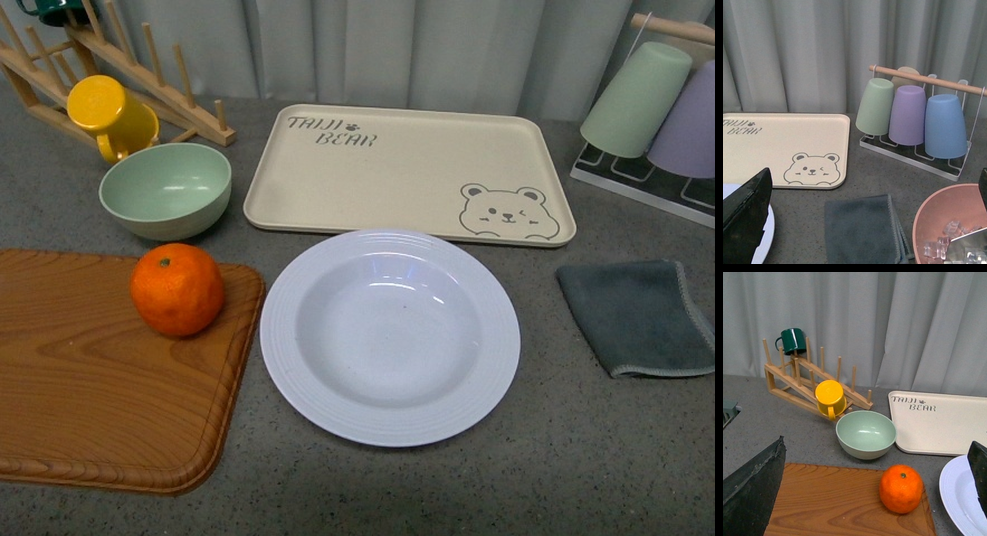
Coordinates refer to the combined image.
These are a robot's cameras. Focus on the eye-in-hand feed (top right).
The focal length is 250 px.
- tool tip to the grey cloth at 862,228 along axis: 7.2 in.
